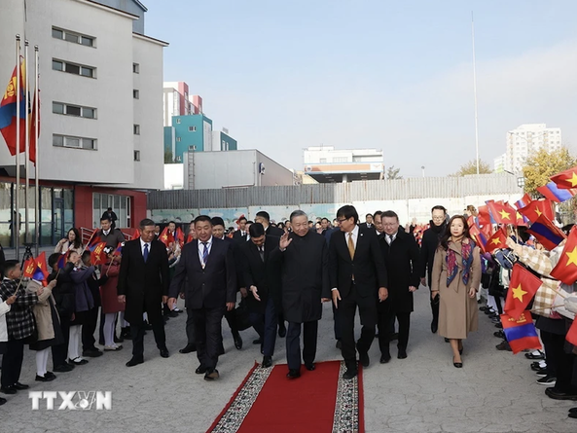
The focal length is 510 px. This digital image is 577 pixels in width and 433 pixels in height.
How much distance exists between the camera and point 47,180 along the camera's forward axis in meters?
24.3

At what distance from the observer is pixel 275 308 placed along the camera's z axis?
23.9ft

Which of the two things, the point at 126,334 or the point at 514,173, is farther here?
the point at 514,173

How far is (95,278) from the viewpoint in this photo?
7.95m

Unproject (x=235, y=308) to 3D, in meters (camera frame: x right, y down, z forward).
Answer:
(-0.86, 1.51, 8.43)

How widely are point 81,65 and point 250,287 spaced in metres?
21.7

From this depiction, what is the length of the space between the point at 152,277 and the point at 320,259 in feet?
8.63

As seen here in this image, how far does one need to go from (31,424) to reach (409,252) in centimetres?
520

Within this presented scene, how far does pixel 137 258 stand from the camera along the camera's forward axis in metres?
7.47

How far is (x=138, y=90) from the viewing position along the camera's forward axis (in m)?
29.9

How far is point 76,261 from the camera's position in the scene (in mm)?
7327

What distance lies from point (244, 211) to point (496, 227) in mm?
24734

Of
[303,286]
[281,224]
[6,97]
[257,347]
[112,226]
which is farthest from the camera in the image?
[281,224]

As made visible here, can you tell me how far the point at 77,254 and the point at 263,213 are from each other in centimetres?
299

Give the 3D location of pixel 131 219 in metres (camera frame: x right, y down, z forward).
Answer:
(-9.50, 0.18, 31.41)

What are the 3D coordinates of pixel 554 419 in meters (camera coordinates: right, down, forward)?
(2.46, 1.88, 4.72)

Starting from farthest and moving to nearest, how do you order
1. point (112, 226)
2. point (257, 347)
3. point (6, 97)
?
point (6, 97) > point (112, 226) > point (257, 347)

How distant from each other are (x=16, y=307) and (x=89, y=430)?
1.95m

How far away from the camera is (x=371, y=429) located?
4730 millimetres

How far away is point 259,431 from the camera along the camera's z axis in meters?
4.82

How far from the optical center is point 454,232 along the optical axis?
22.3 feet

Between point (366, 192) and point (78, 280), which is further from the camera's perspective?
point (366, 192)

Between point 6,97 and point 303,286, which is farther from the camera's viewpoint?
point 6,97
